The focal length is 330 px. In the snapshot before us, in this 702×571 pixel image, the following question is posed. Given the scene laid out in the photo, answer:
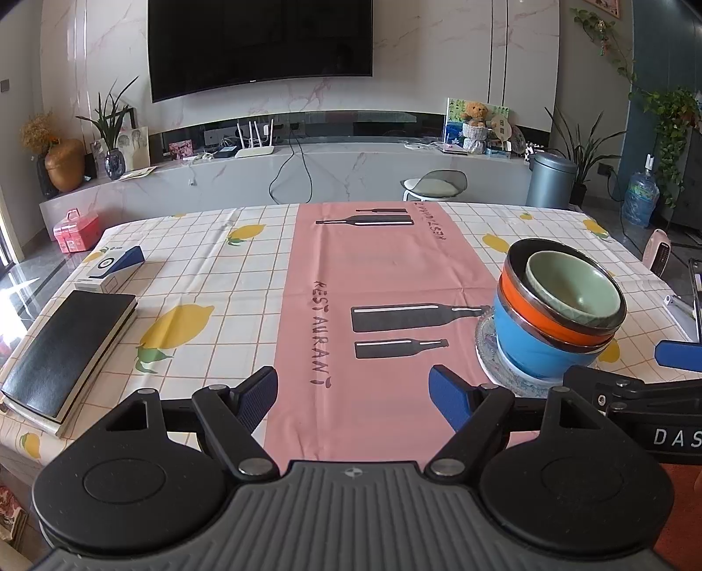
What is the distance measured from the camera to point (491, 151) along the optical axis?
1.59 m

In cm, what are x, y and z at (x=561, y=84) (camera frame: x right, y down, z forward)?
(133.3, -132.5, 144.3)

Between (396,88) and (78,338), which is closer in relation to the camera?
(78,338)

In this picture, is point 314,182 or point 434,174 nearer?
point 434,174

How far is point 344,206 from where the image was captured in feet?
2.11

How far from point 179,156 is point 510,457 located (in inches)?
81.22

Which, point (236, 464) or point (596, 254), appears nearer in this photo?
point (236, 464)

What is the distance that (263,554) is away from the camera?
0.04m

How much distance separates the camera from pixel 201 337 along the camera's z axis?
0.34 meters

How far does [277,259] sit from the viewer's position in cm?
47.8

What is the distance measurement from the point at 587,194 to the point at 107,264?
2.70 meters

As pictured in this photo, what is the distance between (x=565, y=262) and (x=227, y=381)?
0.35 meters

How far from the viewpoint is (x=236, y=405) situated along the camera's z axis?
0.324 ft

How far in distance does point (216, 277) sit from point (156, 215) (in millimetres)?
1499

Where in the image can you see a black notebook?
(66, 356)

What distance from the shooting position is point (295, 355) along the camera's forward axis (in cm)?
32.7

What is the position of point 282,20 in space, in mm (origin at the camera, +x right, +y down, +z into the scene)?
(-340, -1340, 1165)

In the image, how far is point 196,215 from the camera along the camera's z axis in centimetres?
63.5

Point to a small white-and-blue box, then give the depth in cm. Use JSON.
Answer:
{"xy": [112, 266], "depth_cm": 41.5}
